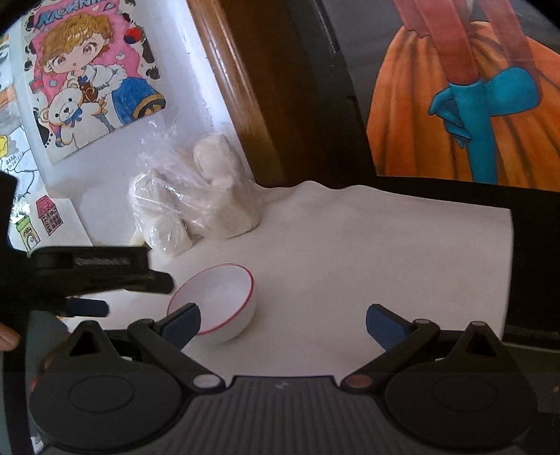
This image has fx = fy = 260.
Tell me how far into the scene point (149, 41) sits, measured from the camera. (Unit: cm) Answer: about 35.7 centimetres
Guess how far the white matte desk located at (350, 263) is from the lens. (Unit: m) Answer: about 0.250 metres
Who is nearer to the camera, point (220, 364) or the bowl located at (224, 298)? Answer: point (220, 364)
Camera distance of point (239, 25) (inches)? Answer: about 14.2 inches
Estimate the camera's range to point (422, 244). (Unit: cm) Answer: about 23.4 centimetres
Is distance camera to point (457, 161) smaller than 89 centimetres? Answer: yes
